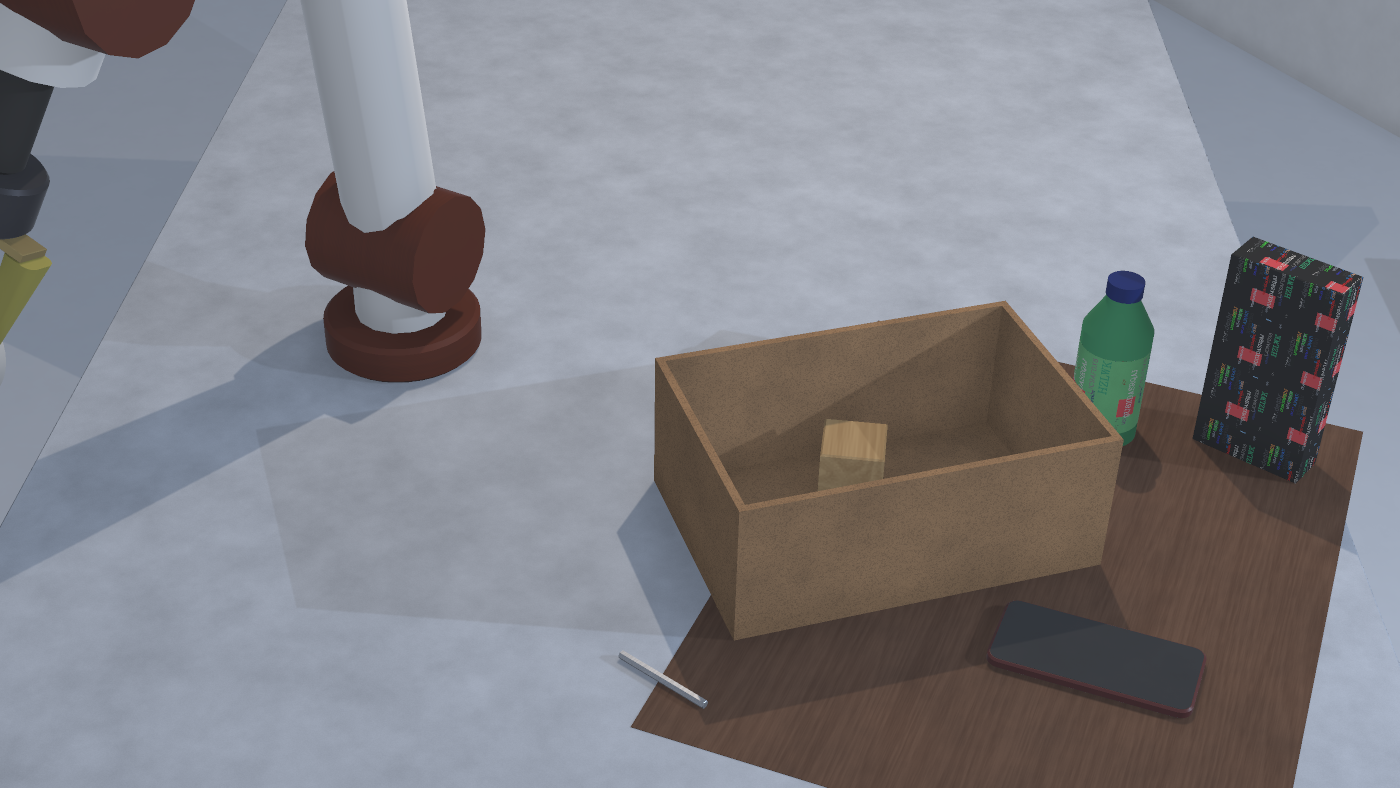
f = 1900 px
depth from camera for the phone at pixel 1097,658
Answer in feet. 4.5 feet
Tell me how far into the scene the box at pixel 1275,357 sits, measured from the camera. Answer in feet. 5.0 feet
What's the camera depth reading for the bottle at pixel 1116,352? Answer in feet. 5.1 feet
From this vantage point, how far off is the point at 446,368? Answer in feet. 5.4 feet
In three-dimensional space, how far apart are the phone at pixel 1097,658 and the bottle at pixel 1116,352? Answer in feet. 0.9 feet
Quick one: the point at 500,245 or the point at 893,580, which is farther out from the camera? the point at 500,245
